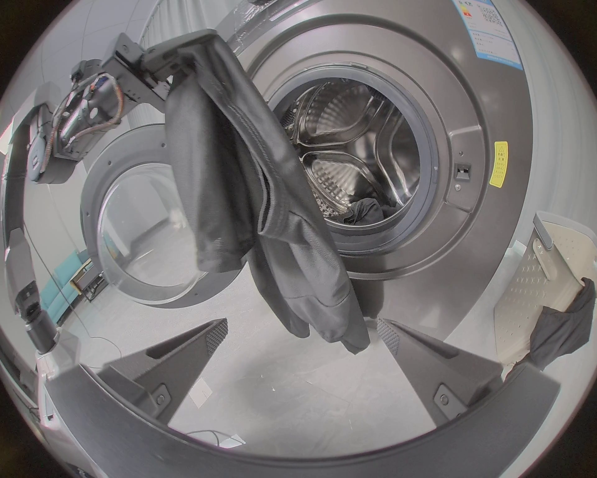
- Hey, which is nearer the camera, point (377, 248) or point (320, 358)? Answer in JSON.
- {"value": "point (377, 248)"}
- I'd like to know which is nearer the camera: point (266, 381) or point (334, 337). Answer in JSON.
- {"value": "point (334, 337)"}
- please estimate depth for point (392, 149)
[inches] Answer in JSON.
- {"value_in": 15.3}
